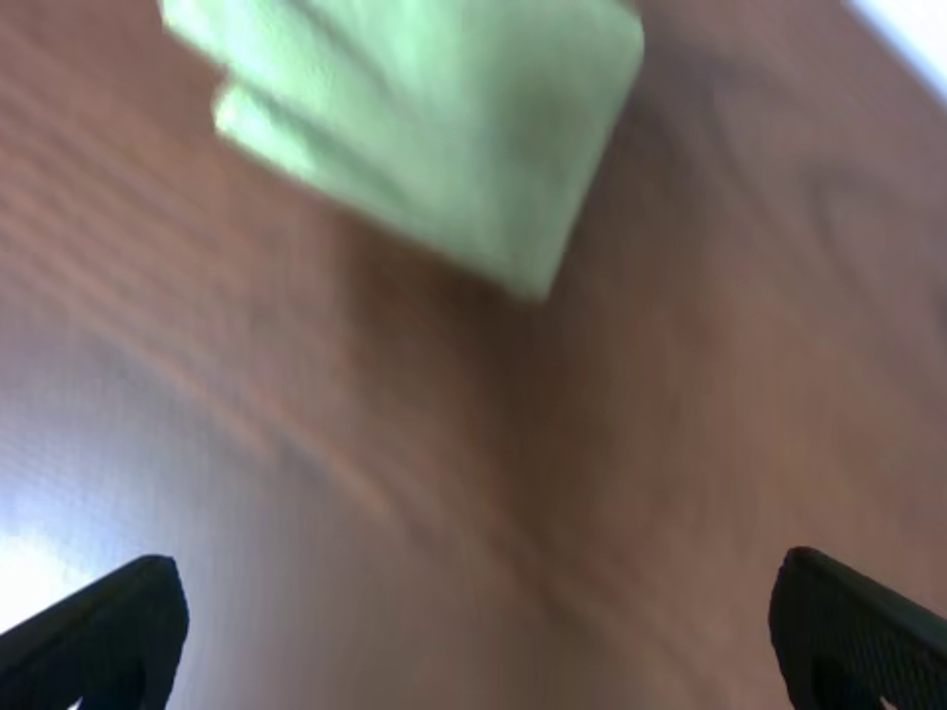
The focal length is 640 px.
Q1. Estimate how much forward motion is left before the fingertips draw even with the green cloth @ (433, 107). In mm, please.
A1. 219 mm

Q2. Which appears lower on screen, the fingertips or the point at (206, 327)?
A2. the fingertips

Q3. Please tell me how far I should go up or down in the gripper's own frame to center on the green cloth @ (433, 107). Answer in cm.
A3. 4.7 cm up

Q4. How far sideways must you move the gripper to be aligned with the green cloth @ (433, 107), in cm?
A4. 1.4 cm left

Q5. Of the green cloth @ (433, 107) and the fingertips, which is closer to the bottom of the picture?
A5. the fingertips

